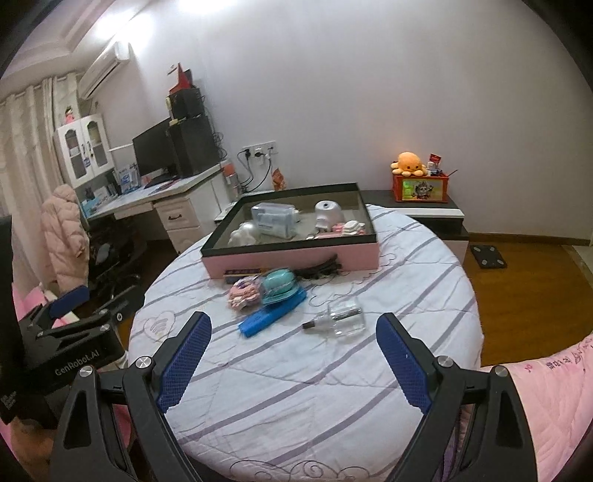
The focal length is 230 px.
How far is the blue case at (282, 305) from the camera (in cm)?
30.5
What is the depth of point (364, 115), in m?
1.145
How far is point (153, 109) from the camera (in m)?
1.370
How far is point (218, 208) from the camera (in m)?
1.435
